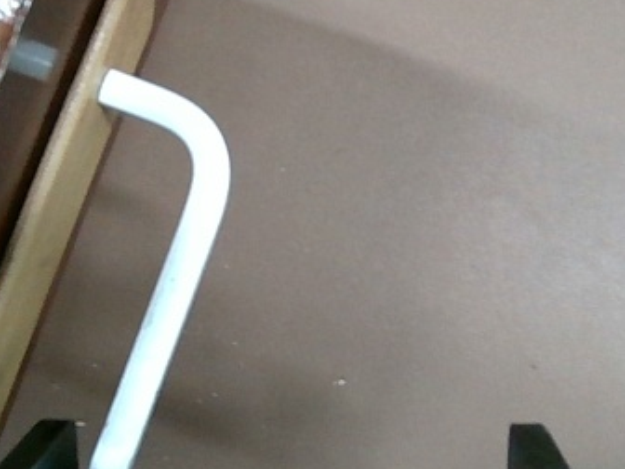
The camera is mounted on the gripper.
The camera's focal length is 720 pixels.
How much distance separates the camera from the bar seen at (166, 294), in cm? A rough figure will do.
14
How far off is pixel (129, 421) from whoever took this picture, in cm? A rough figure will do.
14
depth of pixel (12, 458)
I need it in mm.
141
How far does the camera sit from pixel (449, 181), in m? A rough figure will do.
0.29
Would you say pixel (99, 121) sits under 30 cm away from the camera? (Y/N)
Y
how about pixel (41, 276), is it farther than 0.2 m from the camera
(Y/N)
N
